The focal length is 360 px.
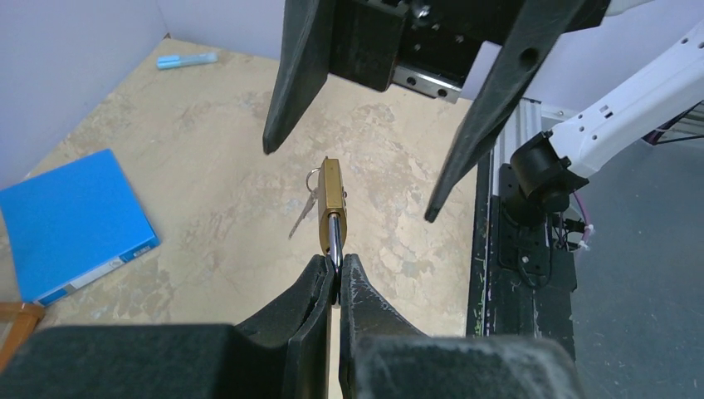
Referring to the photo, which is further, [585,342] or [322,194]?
[585,342]

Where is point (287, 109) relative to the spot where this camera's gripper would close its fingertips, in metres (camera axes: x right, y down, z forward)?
(-0.026, -0.070, 0.024)

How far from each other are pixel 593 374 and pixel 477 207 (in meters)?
0.267

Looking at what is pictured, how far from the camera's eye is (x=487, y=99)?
153mm

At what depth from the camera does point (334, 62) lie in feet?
0.702

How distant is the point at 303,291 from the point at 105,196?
0.563m

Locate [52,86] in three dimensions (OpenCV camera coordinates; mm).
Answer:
(-496, -189, 575)

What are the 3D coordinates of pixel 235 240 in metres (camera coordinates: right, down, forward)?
(-0.177, 0.055, 0.517)

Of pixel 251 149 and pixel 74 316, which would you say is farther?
pixel 251 149

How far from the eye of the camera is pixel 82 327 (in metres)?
0.034

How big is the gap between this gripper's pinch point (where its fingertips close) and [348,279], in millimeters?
38

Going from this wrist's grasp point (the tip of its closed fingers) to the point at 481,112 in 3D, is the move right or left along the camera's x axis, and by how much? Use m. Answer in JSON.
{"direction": "right", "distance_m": 0.062}

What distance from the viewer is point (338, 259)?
0.443 ft

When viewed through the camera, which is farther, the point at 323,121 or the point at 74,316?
the point at 323,121

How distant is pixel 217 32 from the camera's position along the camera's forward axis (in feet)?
2.529

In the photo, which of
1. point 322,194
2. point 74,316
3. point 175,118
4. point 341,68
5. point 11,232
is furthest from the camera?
point 175,118

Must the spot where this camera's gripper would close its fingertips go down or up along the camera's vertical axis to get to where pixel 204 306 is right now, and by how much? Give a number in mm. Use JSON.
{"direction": "down", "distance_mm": 109}

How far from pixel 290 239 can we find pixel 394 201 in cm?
17.5

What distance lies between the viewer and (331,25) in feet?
0.628

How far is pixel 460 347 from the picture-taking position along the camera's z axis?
0.033 meters

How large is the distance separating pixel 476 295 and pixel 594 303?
16.4cm

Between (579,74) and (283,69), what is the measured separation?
689 mm

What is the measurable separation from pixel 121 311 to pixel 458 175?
1.562 feet

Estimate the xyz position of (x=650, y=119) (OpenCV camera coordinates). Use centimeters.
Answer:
(30.2, -8.6, 36.4)

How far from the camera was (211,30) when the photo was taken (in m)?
0.771

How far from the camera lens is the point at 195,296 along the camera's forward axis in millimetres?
467

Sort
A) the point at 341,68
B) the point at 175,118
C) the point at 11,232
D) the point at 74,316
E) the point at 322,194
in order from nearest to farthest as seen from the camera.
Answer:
the point at 322,194, the point at 341,68, the point at 74,316, the point at 11,232, the point at 175,118
